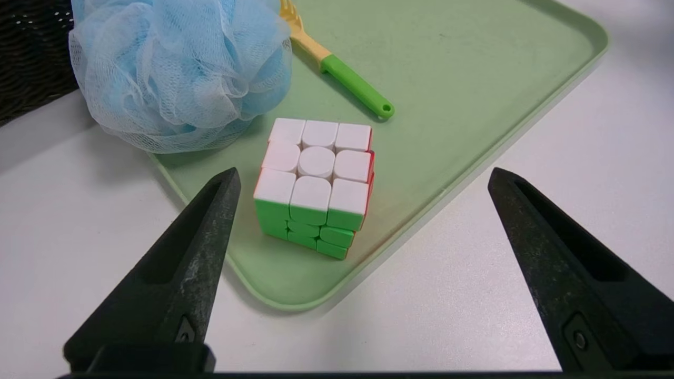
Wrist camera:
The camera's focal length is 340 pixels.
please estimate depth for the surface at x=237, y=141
251 mm
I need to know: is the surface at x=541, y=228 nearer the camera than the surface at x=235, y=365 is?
yes
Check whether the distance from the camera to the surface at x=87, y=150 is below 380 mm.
yes
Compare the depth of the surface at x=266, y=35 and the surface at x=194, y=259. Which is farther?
the surface at x=266, y=35
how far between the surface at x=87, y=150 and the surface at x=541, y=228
290 mm
